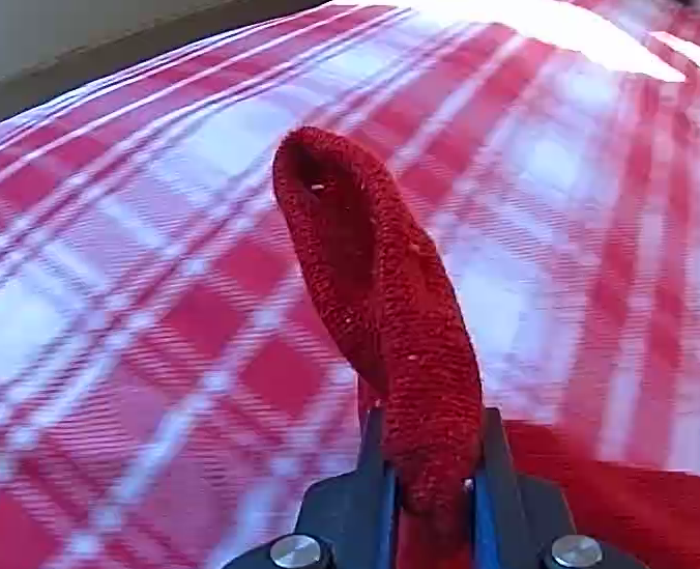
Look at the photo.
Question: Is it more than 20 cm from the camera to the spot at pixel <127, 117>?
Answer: yes

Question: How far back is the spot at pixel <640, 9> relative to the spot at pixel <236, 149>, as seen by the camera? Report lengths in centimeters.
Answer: 47.5 cm

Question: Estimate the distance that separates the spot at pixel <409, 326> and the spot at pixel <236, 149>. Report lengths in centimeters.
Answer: 23.8 cm

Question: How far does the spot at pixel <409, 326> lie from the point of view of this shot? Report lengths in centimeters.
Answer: 11.5 cm

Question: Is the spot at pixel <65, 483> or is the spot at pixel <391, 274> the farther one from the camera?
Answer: the spot at pixel <65, 483>

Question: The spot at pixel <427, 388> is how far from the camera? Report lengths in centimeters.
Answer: 10.8 cm

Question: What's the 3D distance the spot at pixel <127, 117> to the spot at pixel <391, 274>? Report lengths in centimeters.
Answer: 26.3 cm

